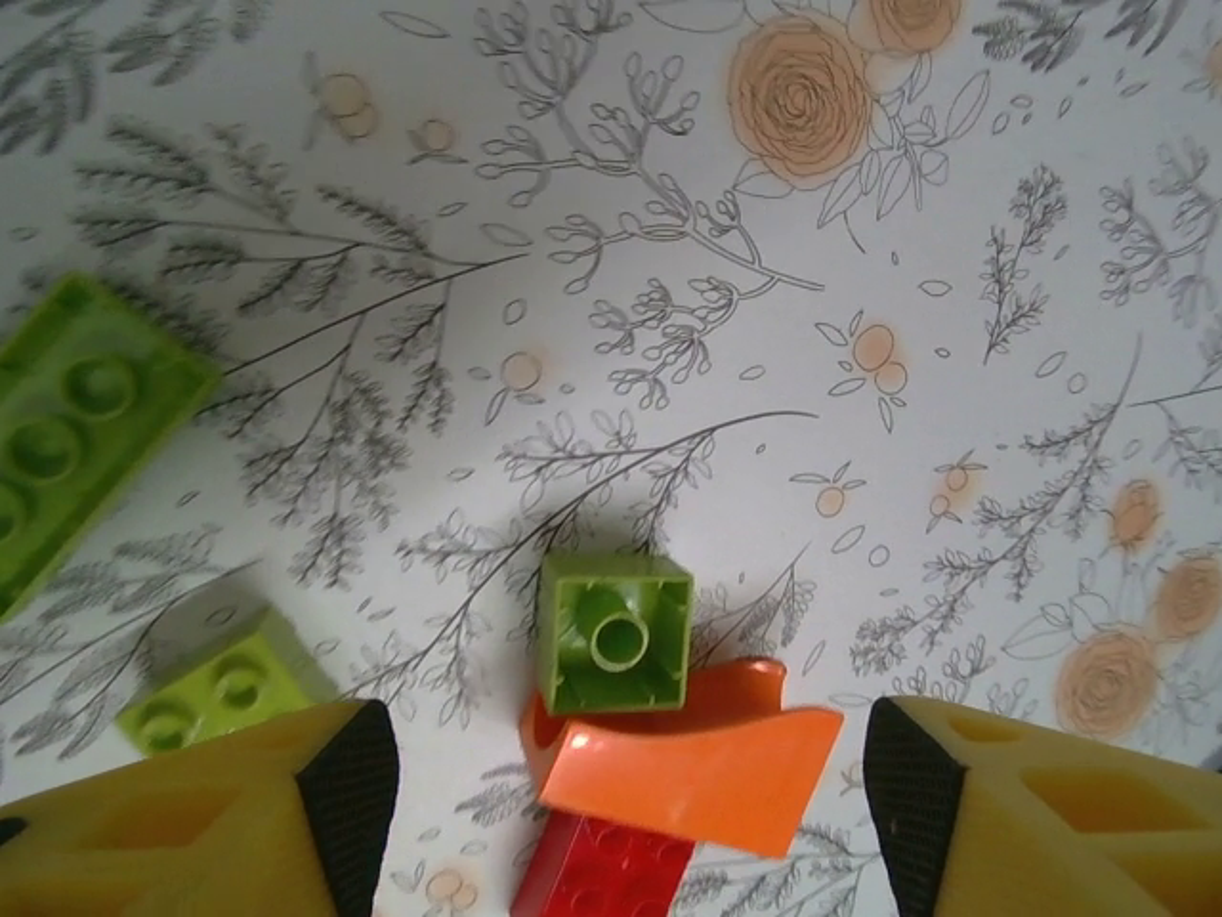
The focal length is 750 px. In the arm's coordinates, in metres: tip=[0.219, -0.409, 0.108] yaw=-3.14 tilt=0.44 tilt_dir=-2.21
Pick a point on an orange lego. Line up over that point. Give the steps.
Orange lego: at (697, 765)
Where the gripper would land: (535, 578)
Gap right in the image: about 0.033 m
Gap up in the image: about -0.041 m
Image right, in the arm's axes = (cos(yaw), sin(yaw)) = (cos(-3.14), sin(-3.14)) = (-1.000, -0.002)
Image up, in the arm's axes = (-sin(yaw), cos(yaw)) = (0.002, -1.000)
Move = gap right * image right + gap up * image up = 0.033 * (-1.000, -0.002) + (-0.041) * (0.002, -1.000) = (-0.033, 0.041) m
New position = tip + move = (0.219, -0.409) + (-0.033, 0.041) = (0.186, -0.368) m
Length of the move = sqrt((-0.033)^2 + 0.041^2) = 0.053 m
Lined up before moving (within 0.02 m)? 0.053 >= 0.02, so no
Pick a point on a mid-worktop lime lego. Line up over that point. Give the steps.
Mid-worktop lime lego: at (613, 631)
Where the gripper would land: (535, 578)
Gap right in the image: about 0.018 m
Gap up in the image: about -0.013 m
Image right, in the arm's axes = (cos(yaw), sin(yaw)) = (cos(-3.14), sin(-3.14)) = (-1.000, -0.002)
Image up, in the arm's axes = (-sin(yaw), cos(yaw)) = (0.002, -1.000)
Move = gap right * image right + gap up * image up = 0.018 * (-1.000, -0.002) + (-0.013) * (0.002, -1.000) = (-0.018, 0.013) m
New position = tip + move = (0.219, -0.409) + (-0.018, 0.013) = (0.201, -0.396) m
Length of the move = sqrt((-0.018)^2 + 0.013^2) = 0.022 m
Lined up before moving (within 0.02 m)? 0.022 >= 0.02, so no
